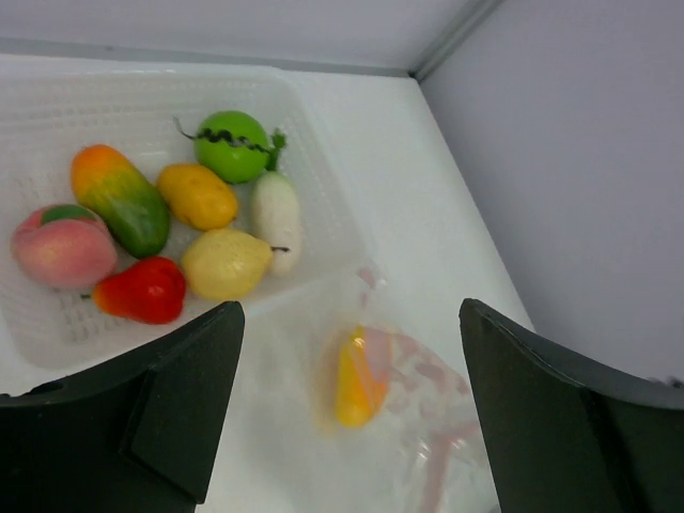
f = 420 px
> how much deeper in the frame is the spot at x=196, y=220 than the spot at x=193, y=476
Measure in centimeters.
Subtracting the depth of the spot at x=193, y=476 from that of the spot at x=196, y=220 gives 32.1 cm.
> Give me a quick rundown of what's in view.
A white plastic basket on a white surface holds several fruit- and vegetable-like items in red, pink, green, yellow and white. A translucent plastic bag is in front of it, with a yellow-orange item showing through. Dark gripper fingers are at the bottom corners, and there are plain pale walls behind.
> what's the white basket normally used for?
Holding or storing items
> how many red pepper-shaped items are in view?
Just one
